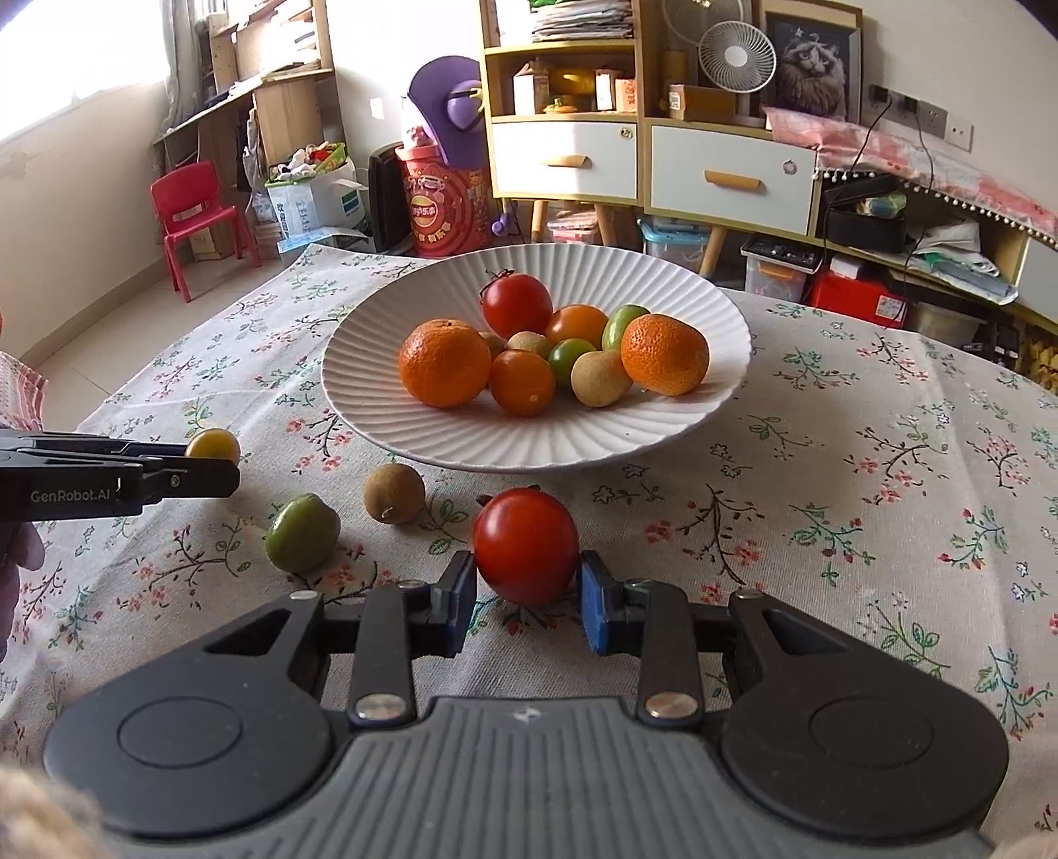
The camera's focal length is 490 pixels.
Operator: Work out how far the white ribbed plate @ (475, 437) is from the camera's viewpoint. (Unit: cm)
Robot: I'd estimate 19.7 cm.
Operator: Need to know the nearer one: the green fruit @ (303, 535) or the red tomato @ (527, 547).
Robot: The red tomato is in front.
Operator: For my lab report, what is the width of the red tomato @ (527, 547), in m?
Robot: 0.030 m or so.
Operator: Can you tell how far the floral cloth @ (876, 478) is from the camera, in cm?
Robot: It's 18.5 cm away.
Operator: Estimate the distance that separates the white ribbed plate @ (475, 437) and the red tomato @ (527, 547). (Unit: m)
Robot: About 0.076 m, straight-line.
